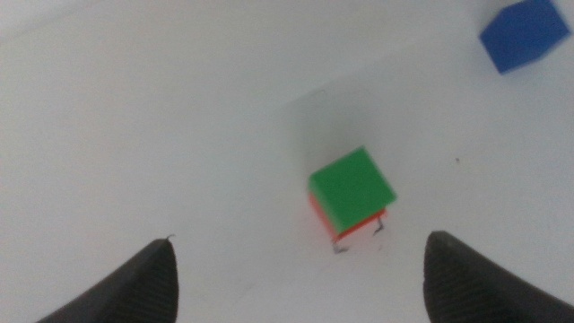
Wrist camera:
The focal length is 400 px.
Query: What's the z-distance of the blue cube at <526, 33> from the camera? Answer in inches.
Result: Approximately 15.3 inches.
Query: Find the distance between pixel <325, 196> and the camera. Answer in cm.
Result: It's roughly 30.7 centimeters from the lens.
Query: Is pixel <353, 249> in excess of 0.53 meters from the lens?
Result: No.
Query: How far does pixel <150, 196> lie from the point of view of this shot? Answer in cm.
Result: The camera is 42.1 centimeters from pixel <150, 196>.
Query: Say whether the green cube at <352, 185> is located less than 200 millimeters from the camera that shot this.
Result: No.
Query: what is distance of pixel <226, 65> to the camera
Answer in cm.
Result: 45.5 centimeters.
